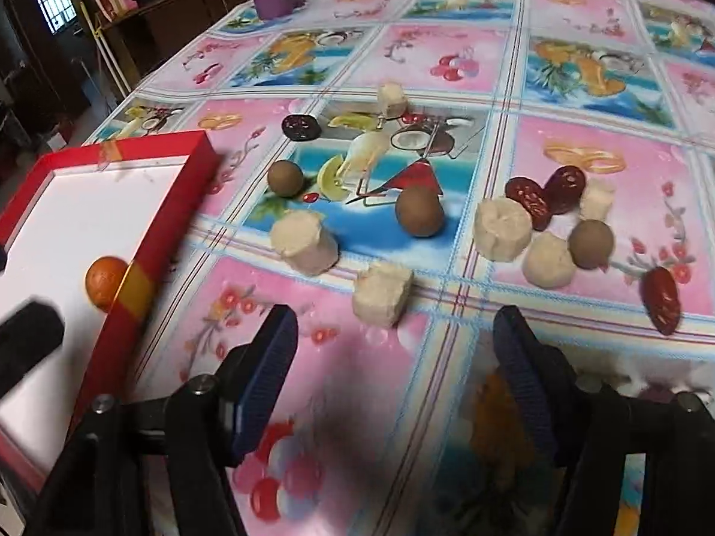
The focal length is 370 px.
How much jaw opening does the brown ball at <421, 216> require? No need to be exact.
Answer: 0.02 m
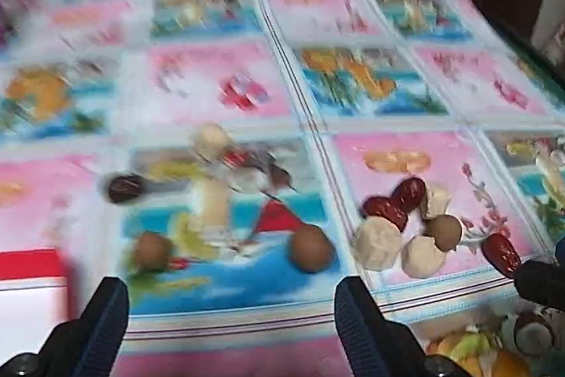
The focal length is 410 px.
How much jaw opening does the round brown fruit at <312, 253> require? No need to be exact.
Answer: 0.02 m
